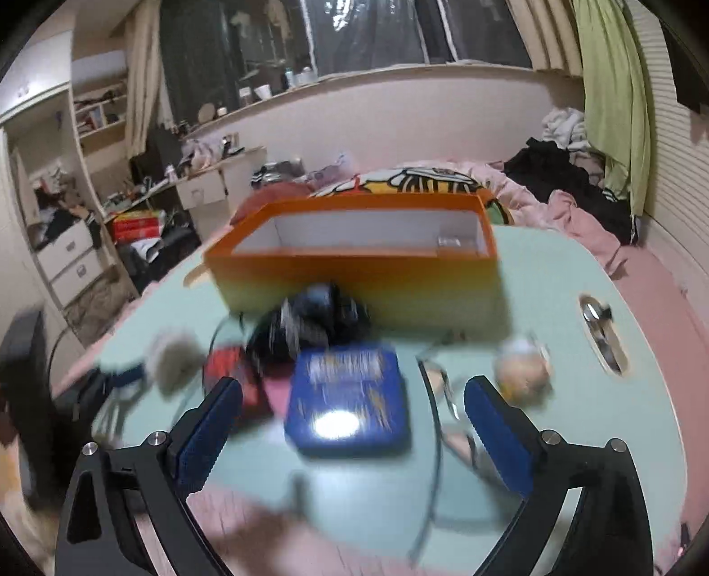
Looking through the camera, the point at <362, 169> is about 141 centimeters away.
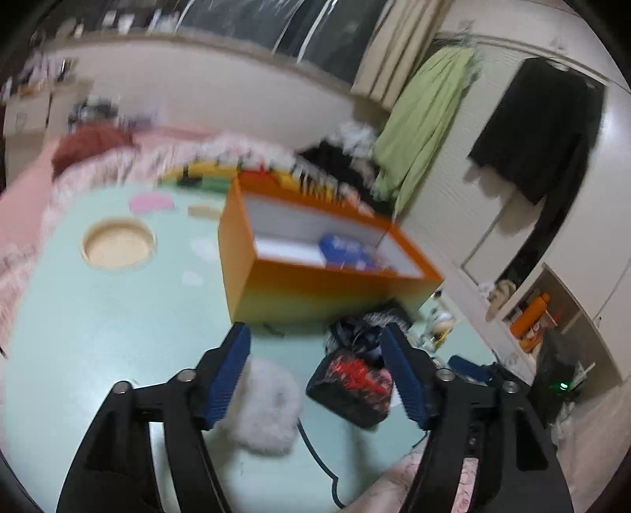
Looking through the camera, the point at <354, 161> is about 139 centimeters away.
